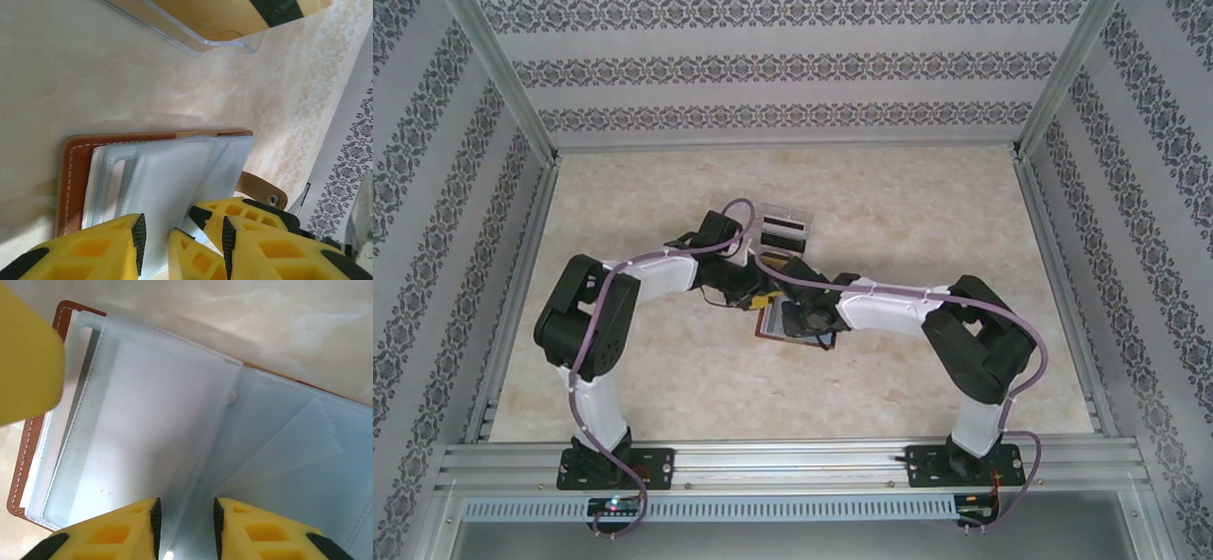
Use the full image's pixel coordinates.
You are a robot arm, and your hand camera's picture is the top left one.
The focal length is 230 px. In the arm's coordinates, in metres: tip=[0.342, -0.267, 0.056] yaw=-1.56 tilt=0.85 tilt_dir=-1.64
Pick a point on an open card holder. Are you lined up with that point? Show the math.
Open card holder: pixel (73, 175)
Spot straight below the gripper: (138, 192)
Offset right in the image ≈ -0.025 m
Offset up in the image ≈ 0.021 m
Image right, in the arm's axes = (cos(yaw), sin(yaw)) = (cos(-1.56), sin(-1.56)) = (0.011, -1.000)
Image up, in the arm's axes = (-sin(yaw), cos(yaw)) = (1.000, 0.011)
Move = offset right × image right + offset up × image up = -0.025 × (0.011, -1.000) + 0.021 × (1.000, 0.011) = (0.021, 0.025) m
New position = tip + move = (0.342, -0.267) + (0.021, 0.025) = (0.363, -0.242) m
Length of the move = √(0.021² + 0.025²) = 0.033 m
Lined up (within 0.02 m)? 0.033 ≥ 0.02, so no
